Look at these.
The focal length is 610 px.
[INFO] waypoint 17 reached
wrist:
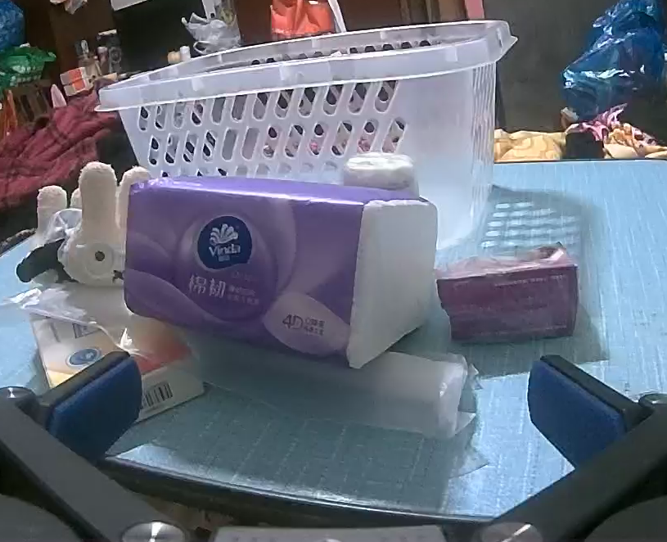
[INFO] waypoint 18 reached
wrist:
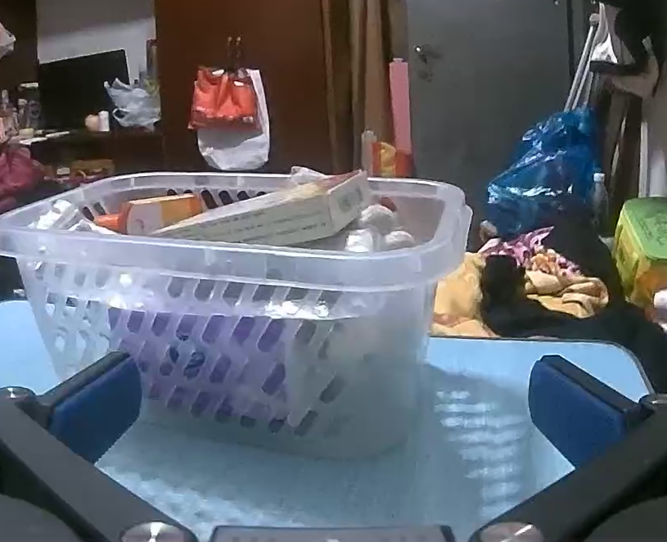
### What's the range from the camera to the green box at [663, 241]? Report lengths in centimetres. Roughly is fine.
110

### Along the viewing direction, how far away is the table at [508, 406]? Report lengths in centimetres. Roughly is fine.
39

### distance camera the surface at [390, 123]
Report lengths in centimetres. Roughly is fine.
279

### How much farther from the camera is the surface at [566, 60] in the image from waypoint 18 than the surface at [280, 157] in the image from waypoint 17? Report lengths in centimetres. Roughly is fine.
215

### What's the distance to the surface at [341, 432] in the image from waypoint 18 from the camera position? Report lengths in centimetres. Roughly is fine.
33

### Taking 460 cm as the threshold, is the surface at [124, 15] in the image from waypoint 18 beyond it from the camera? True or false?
False.

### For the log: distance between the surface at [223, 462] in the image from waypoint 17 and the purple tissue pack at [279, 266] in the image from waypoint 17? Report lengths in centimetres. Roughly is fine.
9

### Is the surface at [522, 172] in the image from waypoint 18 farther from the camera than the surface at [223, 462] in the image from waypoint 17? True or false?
True.

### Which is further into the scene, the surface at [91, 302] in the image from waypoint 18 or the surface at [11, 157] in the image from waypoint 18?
surface at [11, 157] in the image from waypoint 18

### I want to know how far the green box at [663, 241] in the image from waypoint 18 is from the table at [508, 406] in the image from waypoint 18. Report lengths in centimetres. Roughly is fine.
91

